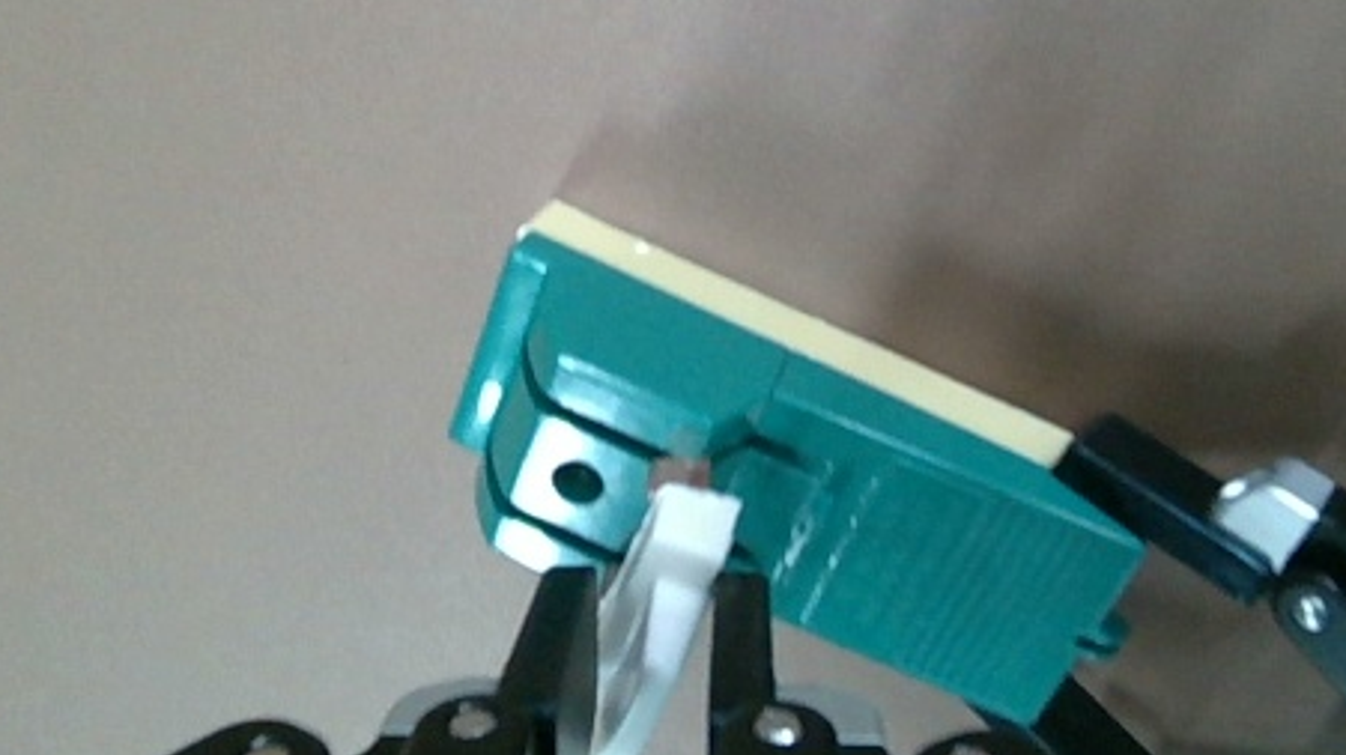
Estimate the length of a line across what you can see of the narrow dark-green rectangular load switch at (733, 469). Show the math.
Actual span ≈ 12.2 cm
Endpoints: (475, 352), (1116, 643)
Span in pixels = √((1116 - 475)² + (643 - 352)²) = 704 px
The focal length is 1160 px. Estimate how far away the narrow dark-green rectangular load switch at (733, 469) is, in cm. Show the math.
Depth = focal length · actual span / span in pixels = 1160 · 12.2 / 704 = 20.1 cm
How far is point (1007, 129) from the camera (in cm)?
19.8
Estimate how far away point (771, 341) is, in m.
0.20
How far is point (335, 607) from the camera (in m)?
0.27
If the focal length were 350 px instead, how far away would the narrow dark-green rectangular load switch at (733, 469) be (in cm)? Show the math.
Depth = focal length · actual span / span in pixels = 350 · 12.2 / 704 = 6.1 cm
